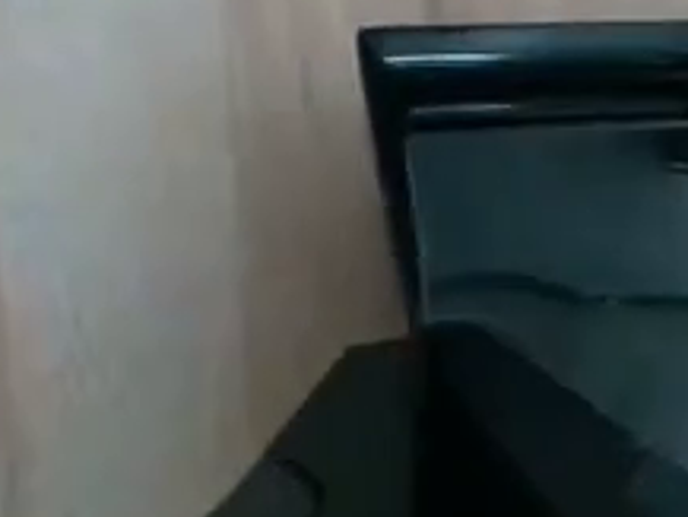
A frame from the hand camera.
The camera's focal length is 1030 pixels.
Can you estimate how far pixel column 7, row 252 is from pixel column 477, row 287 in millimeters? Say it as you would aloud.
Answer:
forty-nine millimetres
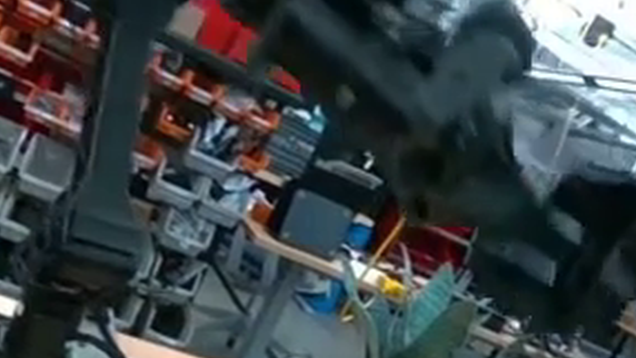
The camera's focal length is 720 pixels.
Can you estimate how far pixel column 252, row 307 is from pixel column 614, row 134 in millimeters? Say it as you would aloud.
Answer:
three thousand one hundred fifty-five millimetres
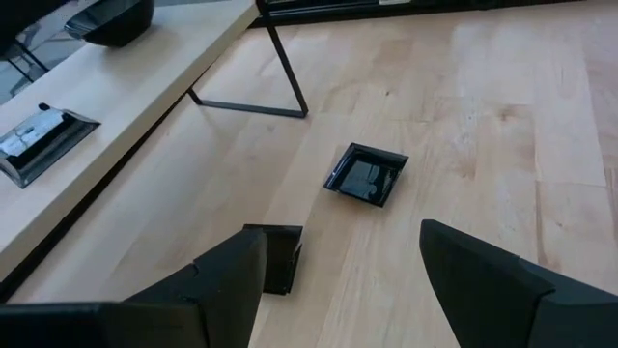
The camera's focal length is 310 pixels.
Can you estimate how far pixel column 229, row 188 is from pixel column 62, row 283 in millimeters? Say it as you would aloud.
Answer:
two hundred six millimetres
